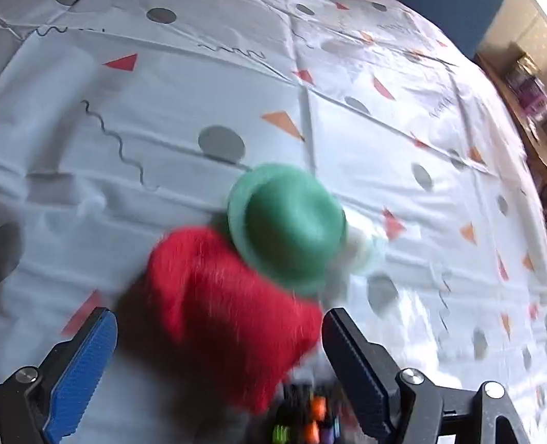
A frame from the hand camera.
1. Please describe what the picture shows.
A gripper is held over a pale covering patterned with grey dots, triangles and squiggles, with a blurry red item, a rounded green item and some other small things lying on it.
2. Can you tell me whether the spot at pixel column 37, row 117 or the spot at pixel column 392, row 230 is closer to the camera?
The spot at pixel column 37, row 117
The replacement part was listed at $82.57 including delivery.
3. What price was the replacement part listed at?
$82.57
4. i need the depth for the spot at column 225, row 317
4.5 inches
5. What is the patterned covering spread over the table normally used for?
It is normally used to cover and protect a table.
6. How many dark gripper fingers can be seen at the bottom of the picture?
There are two dark gripper fingers.
